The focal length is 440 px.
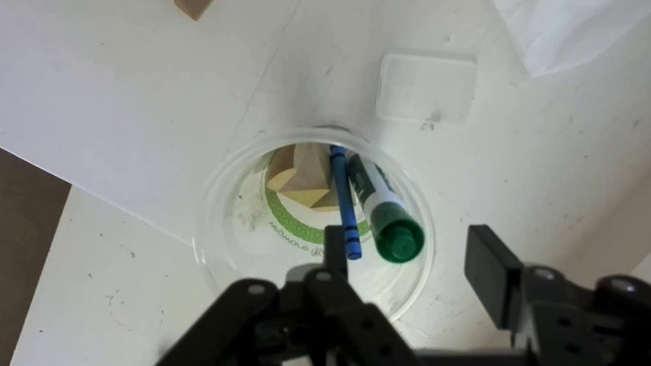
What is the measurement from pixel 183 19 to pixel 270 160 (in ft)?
0.308

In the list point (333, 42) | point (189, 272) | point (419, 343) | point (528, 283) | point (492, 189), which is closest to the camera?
point (528, 283)

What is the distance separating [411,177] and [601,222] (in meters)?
0.128

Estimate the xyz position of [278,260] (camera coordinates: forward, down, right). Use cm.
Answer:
(30.8, 5.4, -3.3)

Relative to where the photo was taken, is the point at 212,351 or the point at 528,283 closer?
the point at 212,351

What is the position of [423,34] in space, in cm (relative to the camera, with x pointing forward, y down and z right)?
(24.8, -8.2, 5.4)

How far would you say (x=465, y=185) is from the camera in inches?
11.06

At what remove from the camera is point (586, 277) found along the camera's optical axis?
0.301 metres

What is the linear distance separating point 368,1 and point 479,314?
226 mm

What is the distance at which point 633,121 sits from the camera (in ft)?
0.849

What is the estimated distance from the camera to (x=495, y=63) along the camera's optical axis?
0.823ft

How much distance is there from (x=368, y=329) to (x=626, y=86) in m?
0.241

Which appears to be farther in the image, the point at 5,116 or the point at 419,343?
the point at 419,343

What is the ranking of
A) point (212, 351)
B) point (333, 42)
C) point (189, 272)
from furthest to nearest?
point (189, 272) → point (333, 42) → point (212, 351)

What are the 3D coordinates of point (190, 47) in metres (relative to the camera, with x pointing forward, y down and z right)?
(0.260, -0.079, -0.078)

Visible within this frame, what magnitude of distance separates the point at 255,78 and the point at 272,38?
25 mm

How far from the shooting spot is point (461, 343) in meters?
0.329

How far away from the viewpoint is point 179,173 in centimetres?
29.0

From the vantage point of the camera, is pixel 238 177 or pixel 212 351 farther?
pixel 238 177

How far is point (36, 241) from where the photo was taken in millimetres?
1514

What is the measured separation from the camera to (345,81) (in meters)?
0.261

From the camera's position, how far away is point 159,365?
3.52 inches

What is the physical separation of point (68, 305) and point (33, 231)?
3.583 ft
